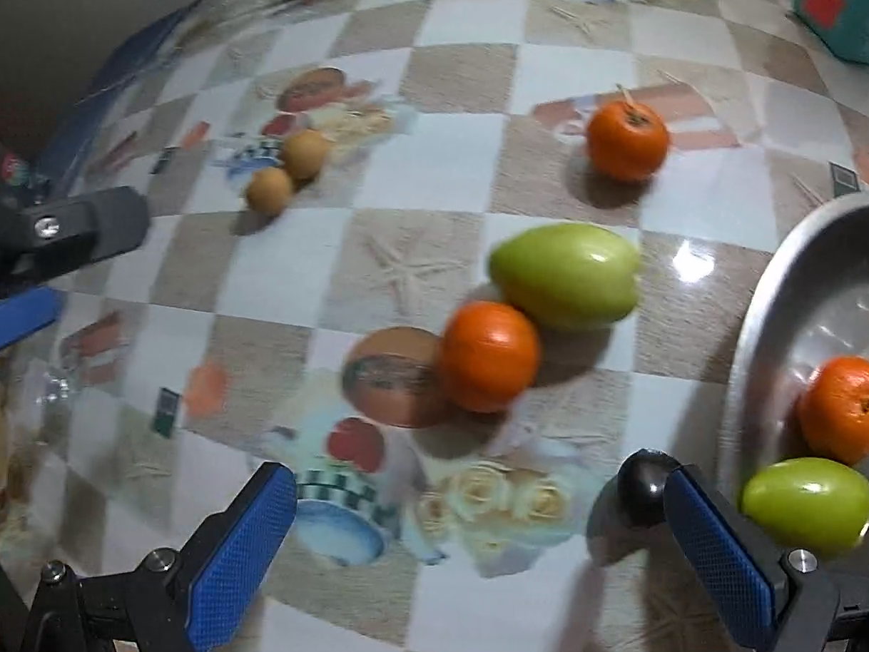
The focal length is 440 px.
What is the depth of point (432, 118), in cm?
20.9
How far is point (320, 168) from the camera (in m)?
0.208
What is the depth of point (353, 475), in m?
0.164
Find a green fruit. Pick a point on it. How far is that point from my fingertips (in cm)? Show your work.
Where the fingertips would meet: pixel (480, 463), depth ~ 12.9 cm
Green fruit: pixel (571, 274), depth ~ 13.7 cm
Ahead = object depth - fingertip depth = 13.7 - 12.9 = 0.8 cm
Right of the fingertips ~ 2.9 cm
Down from the fingertips ~ -5.8 cm
Total distance = sqrt(ahead**2 + right**2 + down**2) = sqrt(0.8**2 + 2.9**2 + (-5.8)**2) = 6.5 cm
